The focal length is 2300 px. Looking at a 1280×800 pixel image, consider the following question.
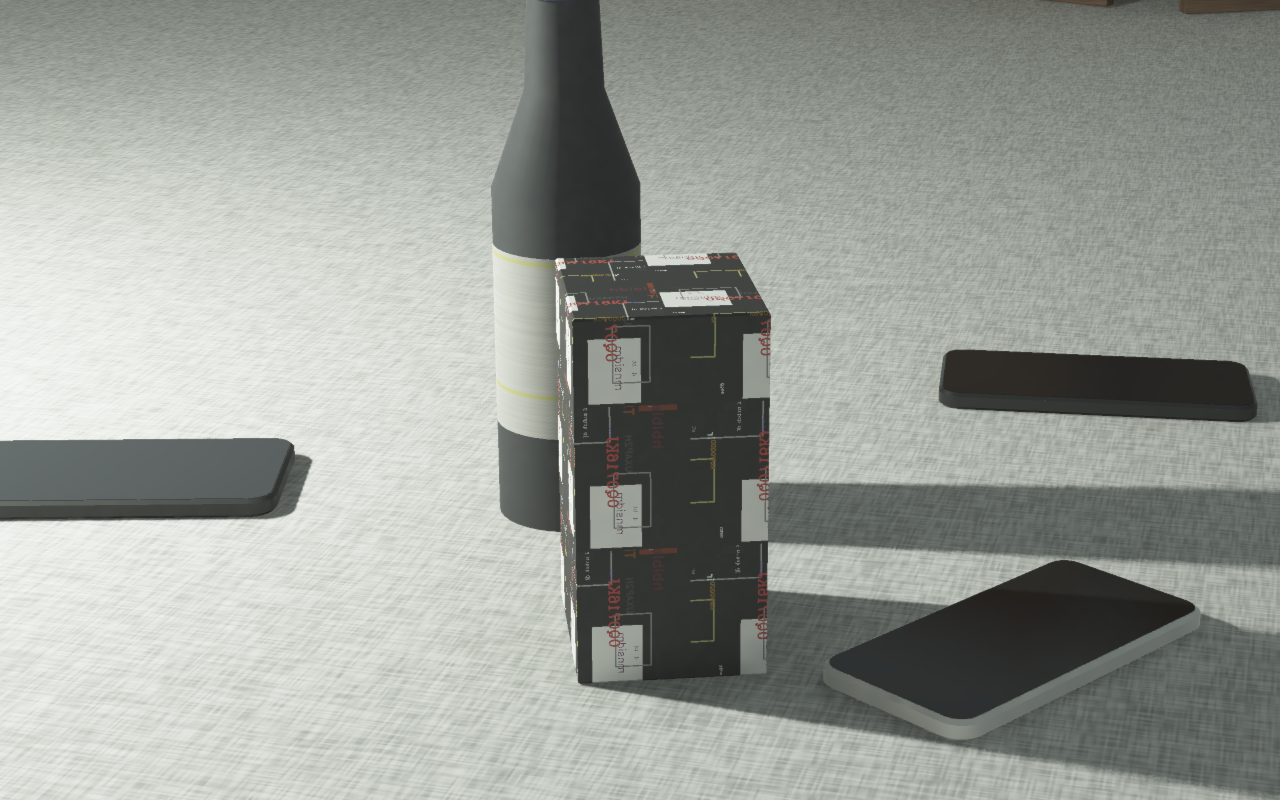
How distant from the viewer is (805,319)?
121.8 cm

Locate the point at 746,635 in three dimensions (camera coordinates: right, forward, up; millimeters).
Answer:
(37, 805, -83)

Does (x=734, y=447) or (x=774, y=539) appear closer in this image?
(x=734, y=447)

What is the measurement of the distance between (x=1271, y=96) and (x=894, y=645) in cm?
108.0

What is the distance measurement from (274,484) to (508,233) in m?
0.157

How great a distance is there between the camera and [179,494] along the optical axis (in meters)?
0.958

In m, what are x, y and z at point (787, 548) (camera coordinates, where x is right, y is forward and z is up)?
(0.059, 0.920, -0.059)

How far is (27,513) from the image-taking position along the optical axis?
0.953 m

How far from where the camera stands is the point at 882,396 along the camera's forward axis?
3.601 feet

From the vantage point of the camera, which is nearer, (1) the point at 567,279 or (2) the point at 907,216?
(1) the point at 567,279

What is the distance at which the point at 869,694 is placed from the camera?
30.86 inches

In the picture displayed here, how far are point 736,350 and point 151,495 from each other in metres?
0.306

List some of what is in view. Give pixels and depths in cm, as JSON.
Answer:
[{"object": "box", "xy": [663, 465], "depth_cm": 78.1}]

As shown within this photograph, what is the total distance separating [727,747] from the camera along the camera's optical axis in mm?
759

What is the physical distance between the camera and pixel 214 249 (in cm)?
135.9

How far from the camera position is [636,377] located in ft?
2.525

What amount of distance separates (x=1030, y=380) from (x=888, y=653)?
1.041 feet

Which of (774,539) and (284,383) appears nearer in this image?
(774,539)
